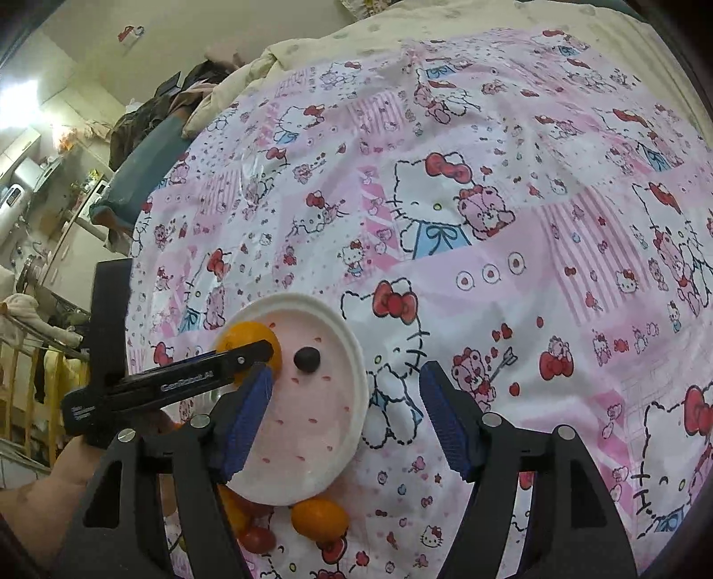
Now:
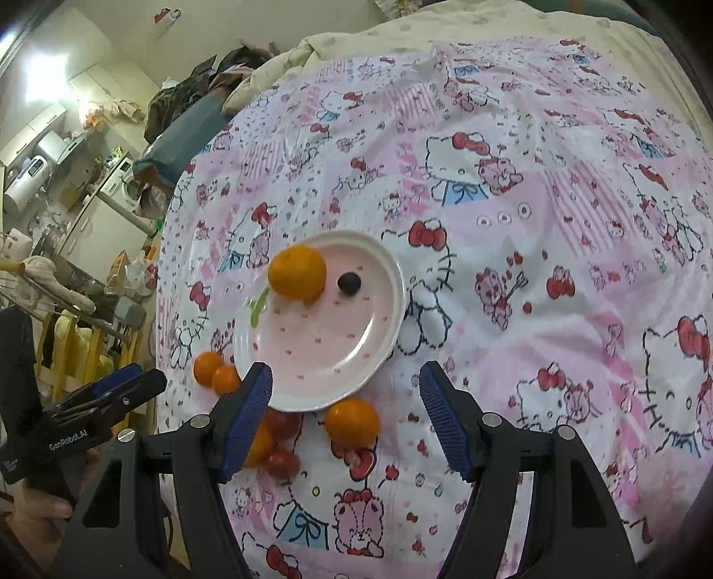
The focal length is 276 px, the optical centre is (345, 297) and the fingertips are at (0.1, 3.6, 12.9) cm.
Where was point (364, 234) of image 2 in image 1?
[320, 298]
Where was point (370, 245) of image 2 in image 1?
[326, 315]
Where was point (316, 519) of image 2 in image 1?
out of view
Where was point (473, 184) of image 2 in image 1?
[452, 225]
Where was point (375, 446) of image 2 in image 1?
[346, 533]
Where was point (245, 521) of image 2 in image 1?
out of view
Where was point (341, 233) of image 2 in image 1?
[294, 297]
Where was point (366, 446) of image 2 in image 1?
[337, 534]
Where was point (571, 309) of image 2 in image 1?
[567, 389]
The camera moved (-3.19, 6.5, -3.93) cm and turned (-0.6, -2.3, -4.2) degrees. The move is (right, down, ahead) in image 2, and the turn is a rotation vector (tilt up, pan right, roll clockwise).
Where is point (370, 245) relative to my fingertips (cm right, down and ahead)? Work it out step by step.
In image 1: (326, 315)
Lens distortion: small
Without the rotation = (326, 315) rotated by (0.6, 2.3, 4.2) degrees = (336, 311)
Shift in y = 311 − 245 = 66 px
Pixels from centre = 311 − 297 = 14 px
Depth = (focal length × move down − pixels from centre × move ahead) ÷ shift = (276 × 6.5 − 14 × (-3.93)) ÷ 66 = (1794 − (-55.02)) ÷ 66 = 1849.02 ÷ 66 = 28.0 cm
Right of the camera = (x − centre x) × depth ÷ focal length = (370 − 345) × 28.0 ÷ 276 = 2.5 cm
Down from the camera = (y − centre y) × depth ÷ focal length = (245 − 297) × 28.0 ÷ 276 = -5.3 cm
From the fingertips = (right, down, depth) − fingertips = (2.5, -5.3, 28.0) − (0.1, 3.6, 12.9) = (2.4, -8.9, 15.1) cm
Between the fingers? no
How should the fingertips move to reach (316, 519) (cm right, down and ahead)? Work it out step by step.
In image 1: out of view, so can't triangulate
Depth ≈ 17.3 cm
Right of the camera ≈ -2.4 cm
Down from the camera ≈ 18.6 cm
From the fingertips = (right, down, depth) − fingertips = (-2.4, 18.6, 17.3) − (0.1, 3.6, 12.9) = (-2.5, 15.0, 4.4) cm
Between the fingers? no
